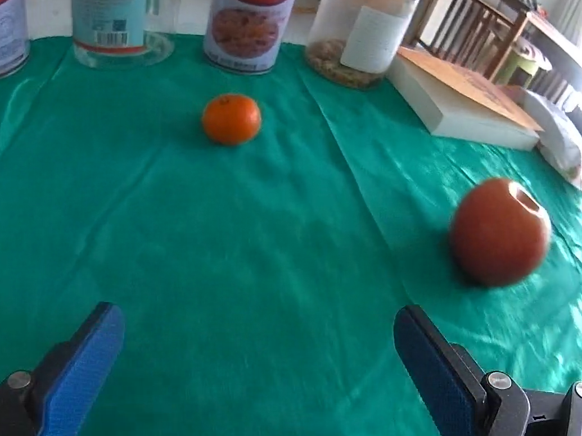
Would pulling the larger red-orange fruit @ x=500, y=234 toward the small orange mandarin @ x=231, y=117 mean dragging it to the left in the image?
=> Yes.
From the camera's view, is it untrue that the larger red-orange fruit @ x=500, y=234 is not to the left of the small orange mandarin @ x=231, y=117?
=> No.
